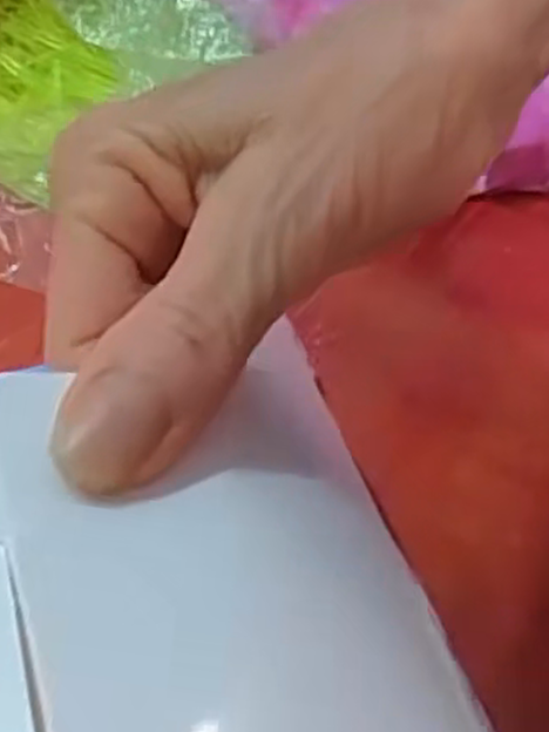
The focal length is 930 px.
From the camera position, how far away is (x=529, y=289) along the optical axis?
451 millimetres

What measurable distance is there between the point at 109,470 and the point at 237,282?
3.6cm

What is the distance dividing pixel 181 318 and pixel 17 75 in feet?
1.329

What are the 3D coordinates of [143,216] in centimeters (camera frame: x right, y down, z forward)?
(-2.4, -2.7, 16.4)

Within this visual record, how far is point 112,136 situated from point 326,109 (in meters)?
0.039

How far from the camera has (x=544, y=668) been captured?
33.7 cm

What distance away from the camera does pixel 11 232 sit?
0.392m

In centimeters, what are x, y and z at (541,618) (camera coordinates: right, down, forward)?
(9.0, 8.4, 34.5)

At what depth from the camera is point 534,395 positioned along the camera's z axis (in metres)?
0.414

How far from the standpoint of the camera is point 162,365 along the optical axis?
0.144 metres

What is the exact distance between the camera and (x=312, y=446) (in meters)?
0.182

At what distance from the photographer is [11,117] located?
46.8cm

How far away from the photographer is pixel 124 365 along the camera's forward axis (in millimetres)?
145

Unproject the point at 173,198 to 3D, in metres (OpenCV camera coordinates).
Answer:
(-0.018, -0.030, 0.165)

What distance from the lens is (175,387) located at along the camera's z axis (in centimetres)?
14.4
